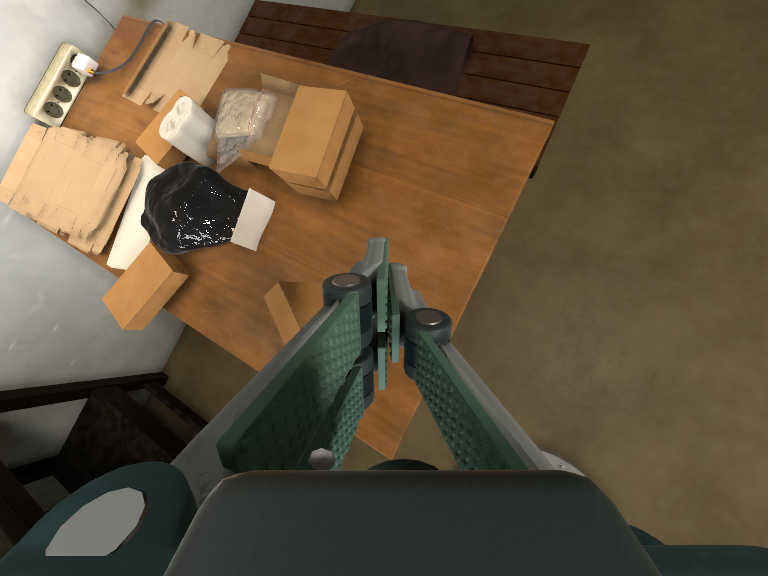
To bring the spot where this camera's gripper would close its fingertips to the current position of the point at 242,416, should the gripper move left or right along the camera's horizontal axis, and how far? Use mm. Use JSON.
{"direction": "left", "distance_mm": 30}

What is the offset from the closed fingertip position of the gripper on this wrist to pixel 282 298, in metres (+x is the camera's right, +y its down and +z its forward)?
(-0.143, 0.010, 0.230)

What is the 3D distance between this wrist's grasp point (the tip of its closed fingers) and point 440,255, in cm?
34.8

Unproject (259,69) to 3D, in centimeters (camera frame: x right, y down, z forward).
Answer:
(-28.8, -50.5, 67.5)

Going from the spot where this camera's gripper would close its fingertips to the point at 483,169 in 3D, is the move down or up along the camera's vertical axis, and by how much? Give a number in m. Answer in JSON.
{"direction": "up", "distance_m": 0.212}

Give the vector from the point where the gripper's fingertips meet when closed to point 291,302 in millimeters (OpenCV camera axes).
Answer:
(-131, 16, 230)

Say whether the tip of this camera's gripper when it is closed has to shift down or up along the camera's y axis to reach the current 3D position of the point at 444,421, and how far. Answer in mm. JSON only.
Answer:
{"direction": "down", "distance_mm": 41}

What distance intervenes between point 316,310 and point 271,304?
64 millimetres

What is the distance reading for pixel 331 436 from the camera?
97 mm

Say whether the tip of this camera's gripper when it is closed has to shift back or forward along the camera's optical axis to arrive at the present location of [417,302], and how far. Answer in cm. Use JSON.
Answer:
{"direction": "back", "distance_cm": 2.5}

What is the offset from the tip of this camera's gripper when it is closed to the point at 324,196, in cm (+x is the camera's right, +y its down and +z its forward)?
(-11.5, -17.7, 37.8)

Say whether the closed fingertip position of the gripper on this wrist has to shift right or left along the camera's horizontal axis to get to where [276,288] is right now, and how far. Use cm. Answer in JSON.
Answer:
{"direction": "left", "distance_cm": 15.4}

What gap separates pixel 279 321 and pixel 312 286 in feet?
0.275

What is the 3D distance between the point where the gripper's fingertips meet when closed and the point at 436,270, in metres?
0.340

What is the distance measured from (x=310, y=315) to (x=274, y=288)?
0.063 meters

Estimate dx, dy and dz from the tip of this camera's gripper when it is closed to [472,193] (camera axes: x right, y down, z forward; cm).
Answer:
(15.2, -16.9, 33.3)

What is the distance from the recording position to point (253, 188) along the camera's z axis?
624mm

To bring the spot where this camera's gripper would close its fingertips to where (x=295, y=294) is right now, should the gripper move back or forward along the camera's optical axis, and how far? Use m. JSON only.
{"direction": "forward", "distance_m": 0.247}

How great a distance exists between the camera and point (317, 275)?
0.555 meters

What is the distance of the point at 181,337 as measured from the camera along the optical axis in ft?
4.988
